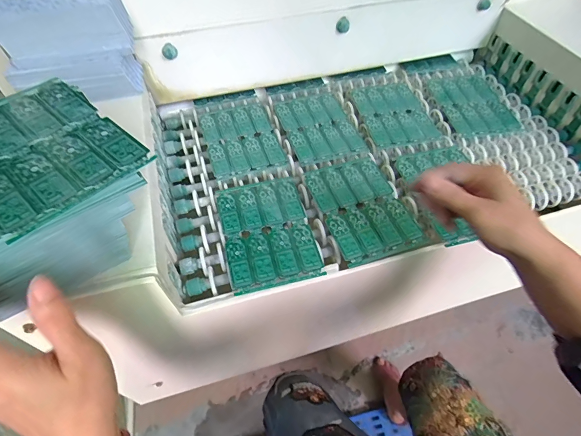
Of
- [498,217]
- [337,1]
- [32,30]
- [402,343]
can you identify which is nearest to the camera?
[498,217]

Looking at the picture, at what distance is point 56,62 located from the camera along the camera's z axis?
0.48 meters

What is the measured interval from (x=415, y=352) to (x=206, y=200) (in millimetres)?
1130

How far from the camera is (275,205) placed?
52.4 centimetres

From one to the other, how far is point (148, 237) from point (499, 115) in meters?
0.64

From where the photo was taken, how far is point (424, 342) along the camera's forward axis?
4.481 feet

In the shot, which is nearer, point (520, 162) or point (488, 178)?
point (488, 178)

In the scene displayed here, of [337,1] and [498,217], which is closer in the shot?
[498,217]

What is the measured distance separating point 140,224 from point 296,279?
19.5 cm

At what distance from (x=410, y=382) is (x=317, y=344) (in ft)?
0.79

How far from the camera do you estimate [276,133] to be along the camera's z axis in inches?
25.15

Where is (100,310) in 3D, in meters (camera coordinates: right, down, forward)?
(-0.191, 0.092, 0.360)

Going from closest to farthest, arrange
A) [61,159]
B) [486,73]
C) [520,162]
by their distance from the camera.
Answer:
[61,159], [520,162], [486,73]

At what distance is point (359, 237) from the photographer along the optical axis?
49.1 cm

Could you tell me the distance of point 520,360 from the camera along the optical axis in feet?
4.22

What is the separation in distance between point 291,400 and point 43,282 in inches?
22.22

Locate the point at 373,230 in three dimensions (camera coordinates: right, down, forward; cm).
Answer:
(11.5, 1.7, 49.8)

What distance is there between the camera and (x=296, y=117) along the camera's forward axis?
661 mm

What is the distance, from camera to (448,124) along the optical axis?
657mm

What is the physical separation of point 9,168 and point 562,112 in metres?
0.83

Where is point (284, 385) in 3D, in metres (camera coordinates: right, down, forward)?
(-0.013, 0.346, 0.740)

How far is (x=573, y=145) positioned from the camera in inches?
24.86
